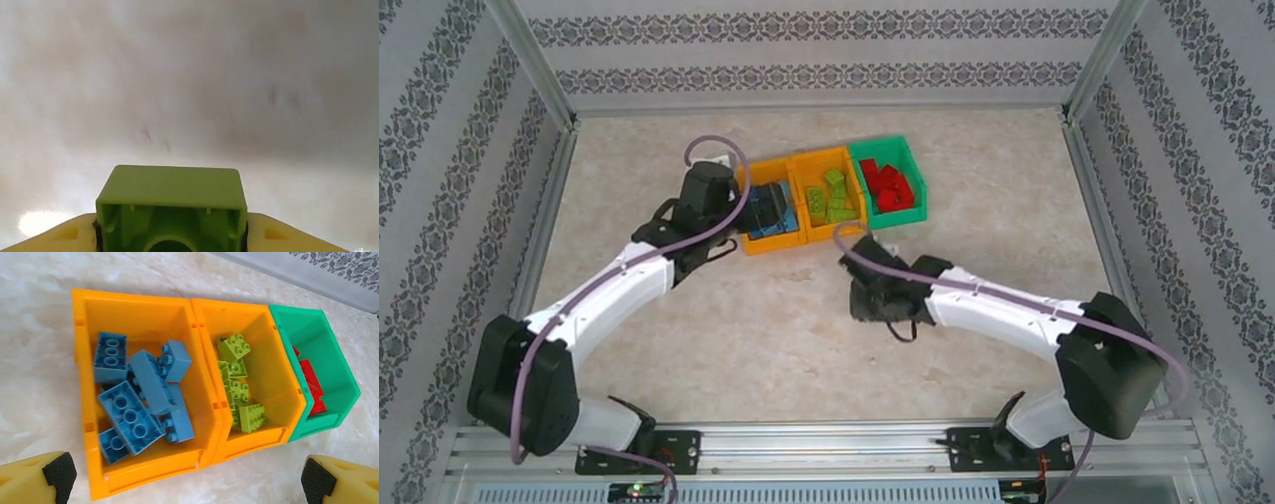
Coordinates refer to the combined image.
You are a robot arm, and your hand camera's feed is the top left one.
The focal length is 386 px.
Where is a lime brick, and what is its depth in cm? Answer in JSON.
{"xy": [170, 215], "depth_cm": 9.0}
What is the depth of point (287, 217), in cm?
14.8
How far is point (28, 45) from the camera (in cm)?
16.0
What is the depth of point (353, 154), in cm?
14.3
